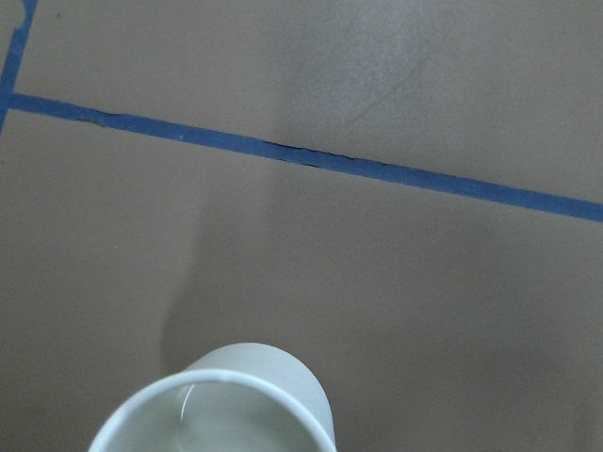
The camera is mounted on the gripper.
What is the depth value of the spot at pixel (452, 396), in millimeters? 234
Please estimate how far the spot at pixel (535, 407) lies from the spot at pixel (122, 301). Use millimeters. 232
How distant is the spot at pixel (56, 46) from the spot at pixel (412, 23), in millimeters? 212
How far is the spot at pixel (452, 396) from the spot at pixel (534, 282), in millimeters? 77
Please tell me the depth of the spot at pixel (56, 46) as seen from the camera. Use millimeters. 261
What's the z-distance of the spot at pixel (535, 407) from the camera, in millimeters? 232
